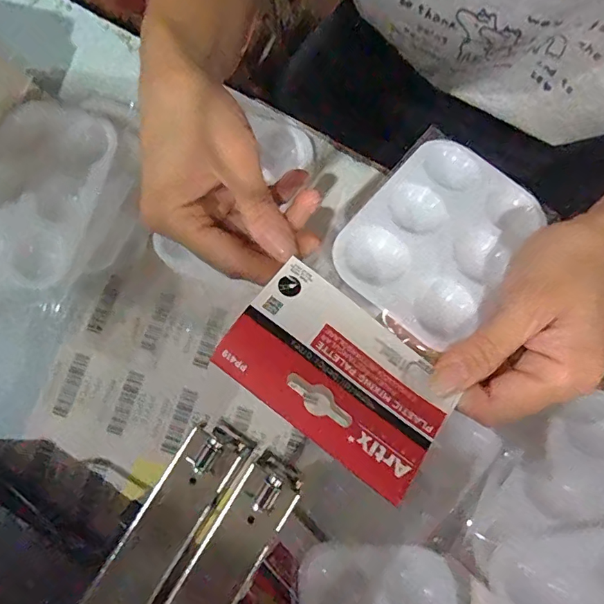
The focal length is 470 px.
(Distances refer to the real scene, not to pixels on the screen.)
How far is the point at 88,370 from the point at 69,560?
116 millimetres

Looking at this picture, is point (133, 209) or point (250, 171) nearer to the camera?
point (250, 171)

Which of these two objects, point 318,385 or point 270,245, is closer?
point 318,385

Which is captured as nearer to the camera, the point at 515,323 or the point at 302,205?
the point at 515,323

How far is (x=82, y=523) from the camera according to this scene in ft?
0.969

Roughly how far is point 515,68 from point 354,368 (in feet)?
0.755

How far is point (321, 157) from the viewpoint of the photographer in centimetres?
35.9

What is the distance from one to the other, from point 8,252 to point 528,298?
29.9 centimetres

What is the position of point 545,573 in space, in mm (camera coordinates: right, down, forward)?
(118, 132, 228)

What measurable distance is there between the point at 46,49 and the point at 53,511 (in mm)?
353

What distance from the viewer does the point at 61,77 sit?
1.231 ft

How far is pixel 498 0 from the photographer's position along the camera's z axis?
0.786 ft

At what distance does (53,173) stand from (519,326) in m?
0.297

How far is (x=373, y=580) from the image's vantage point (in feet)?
0.866

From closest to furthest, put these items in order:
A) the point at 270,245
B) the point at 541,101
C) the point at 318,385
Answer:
1. the point at 318,385
2. the point at 270,245
3. the point at 541,101

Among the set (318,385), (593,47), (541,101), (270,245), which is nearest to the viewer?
(318,385)

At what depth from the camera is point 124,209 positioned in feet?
1.045

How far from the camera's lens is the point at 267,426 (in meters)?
0.320

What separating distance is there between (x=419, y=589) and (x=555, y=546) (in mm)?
77

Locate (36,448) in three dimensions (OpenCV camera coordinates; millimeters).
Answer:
(-177, 98, 314)

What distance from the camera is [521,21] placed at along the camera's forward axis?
9.43 inches

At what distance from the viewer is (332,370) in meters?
0.207

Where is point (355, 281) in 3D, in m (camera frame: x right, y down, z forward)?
(0.027, -0.010, 0.233)
